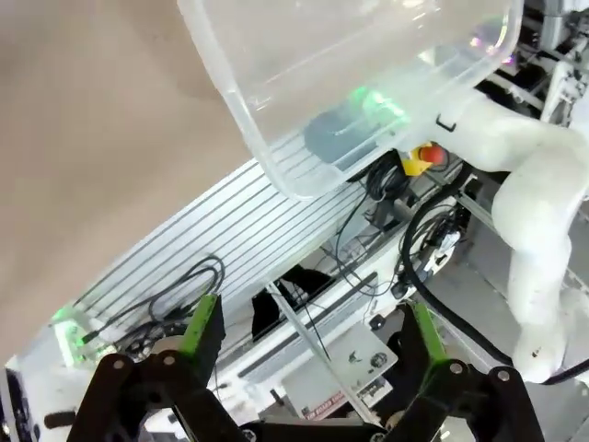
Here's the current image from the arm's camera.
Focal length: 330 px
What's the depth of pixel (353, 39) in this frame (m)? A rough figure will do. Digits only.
0.30
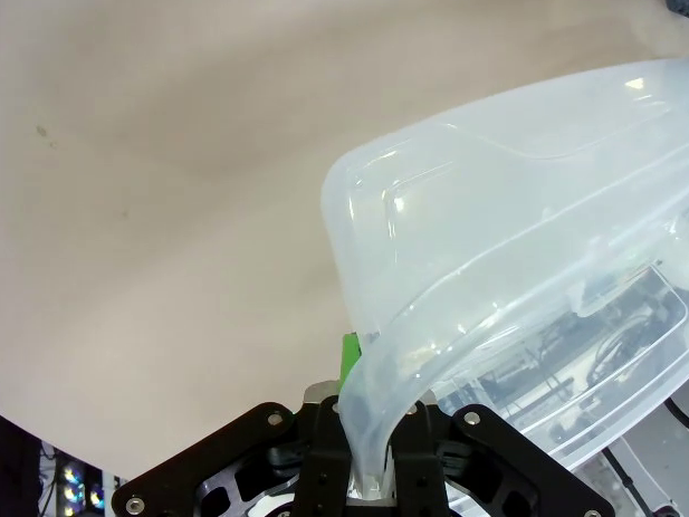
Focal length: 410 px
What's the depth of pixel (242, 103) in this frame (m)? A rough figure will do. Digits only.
0.25
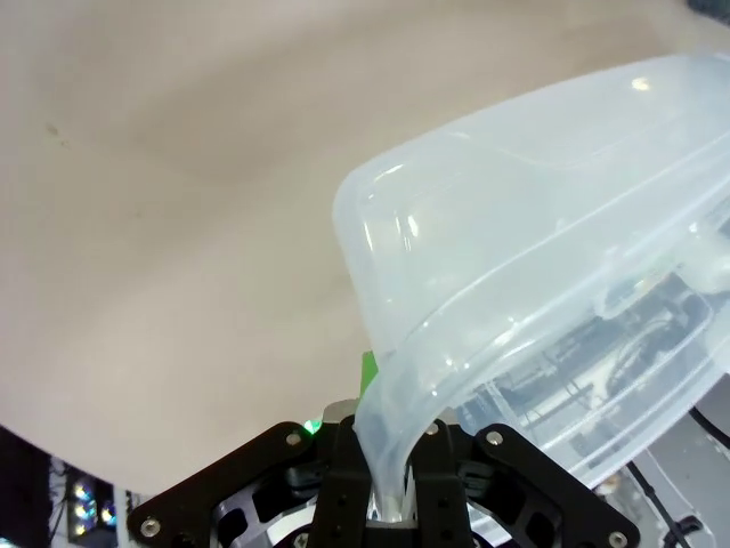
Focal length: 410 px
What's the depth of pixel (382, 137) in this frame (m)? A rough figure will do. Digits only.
0.29
